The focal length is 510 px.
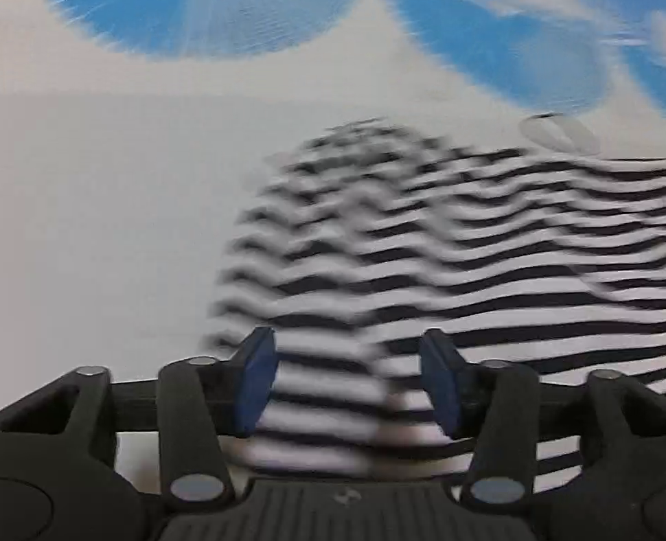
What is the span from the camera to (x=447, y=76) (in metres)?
0.380

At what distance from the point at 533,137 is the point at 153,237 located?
293mm

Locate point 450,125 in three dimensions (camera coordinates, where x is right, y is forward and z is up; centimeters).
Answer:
(8.5, 35.3, 10.4)

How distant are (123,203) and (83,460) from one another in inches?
8.73

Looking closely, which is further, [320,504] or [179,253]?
[179,253]

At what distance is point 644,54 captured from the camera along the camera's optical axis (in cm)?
52.3

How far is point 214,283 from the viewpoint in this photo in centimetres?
25.9

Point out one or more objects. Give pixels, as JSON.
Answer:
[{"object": "black-and-white striped small garment", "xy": [502, 251]}]

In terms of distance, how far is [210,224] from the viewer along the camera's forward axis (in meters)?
0.272

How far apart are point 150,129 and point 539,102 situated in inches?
12.52

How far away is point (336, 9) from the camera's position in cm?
37.9

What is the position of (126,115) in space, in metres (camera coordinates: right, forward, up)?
(-0.128, 0.285, 0.092)

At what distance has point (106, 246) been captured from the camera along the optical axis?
0.251m

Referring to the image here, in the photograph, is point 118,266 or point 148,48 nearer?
point 118,266

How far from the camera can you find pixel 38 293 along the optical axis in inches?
9.05

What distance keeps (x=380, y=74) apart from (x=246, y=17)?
112mm

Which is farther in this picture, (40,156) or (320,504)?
(40,156)

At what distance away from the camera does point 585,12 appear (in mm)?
518
